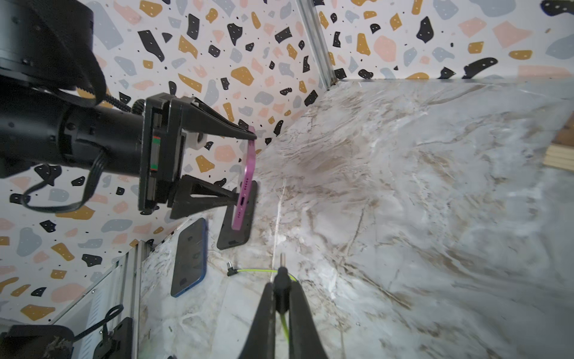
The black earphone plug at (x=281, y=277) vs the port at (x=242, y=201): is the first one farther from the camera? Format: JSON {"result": false}
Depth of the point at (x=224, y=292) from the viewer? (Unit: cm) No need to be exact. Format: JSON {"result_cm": 32}
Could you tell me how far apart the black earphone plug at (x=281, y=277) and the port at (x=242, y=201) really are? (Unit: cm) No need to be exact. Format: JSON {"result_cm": 10}
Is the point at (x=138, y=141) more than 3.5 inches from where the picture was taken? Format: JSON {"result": true}
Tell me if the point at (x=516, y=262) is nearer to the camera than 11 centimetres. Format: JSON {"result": false}
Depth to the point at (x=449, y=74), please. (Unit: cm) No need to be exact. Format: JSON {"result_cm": 42}
